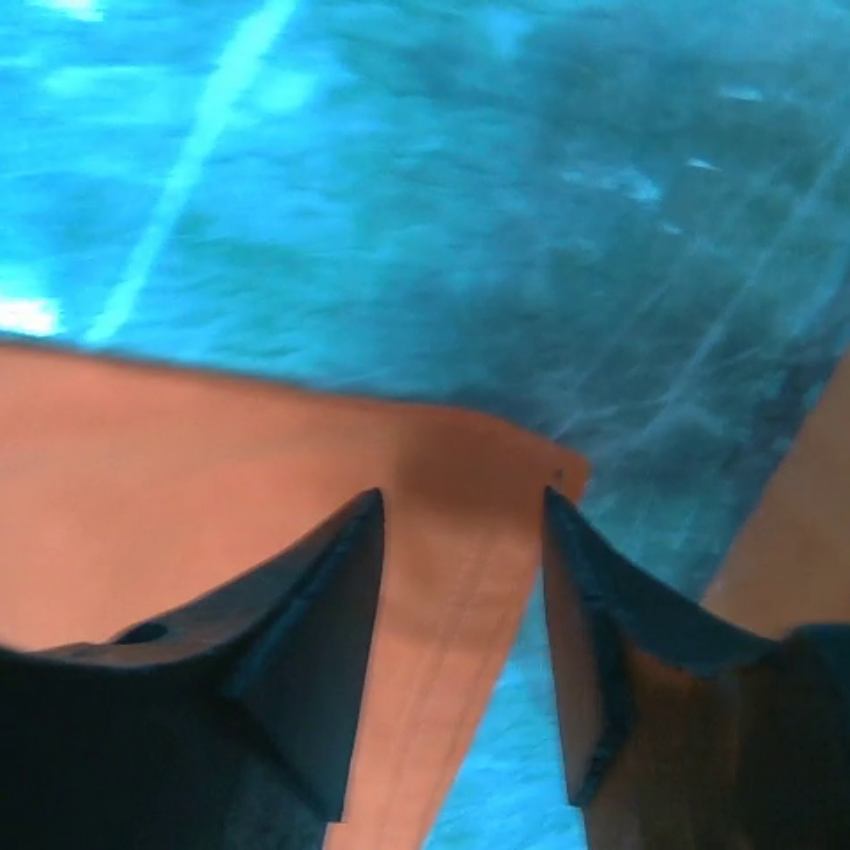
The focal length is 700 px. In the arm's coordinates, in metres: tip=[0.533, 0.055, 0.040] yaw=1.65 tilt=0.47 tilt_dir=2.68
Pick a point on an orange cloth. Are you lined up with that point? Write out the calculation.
Orange cloth: pixel (84, 494)
Where the gripper would land: (443, 463)
Error right in the picture ≈ -0.078 m
Error up in the picture ≈ 0.004 m
Picture right, in the arm's axes = (cos(yaw), sin(yaw)) = (cos(1.65), sin(1.65)) = (-0.079, 0.997)
Picture up, in the arm's axes = (-sin(yaw), cos(yaw)) = (-0.997, -0.079)
Move = error right · picture right + error up · picture up = -0.078 · (-0.079, 0.997) + 0.004 · (-0.997, -0.079) = (0.002, -0.078) m
Goal = tip + move = (0.533, 0.055) + (0.002, -0.078) = (0.535, -0.023) m
Distance to move = √(0.002² + (-0.078)²) = 0.078 m
Lined up (within 0.02 m)? 0.078 ≥ 0.02, so no
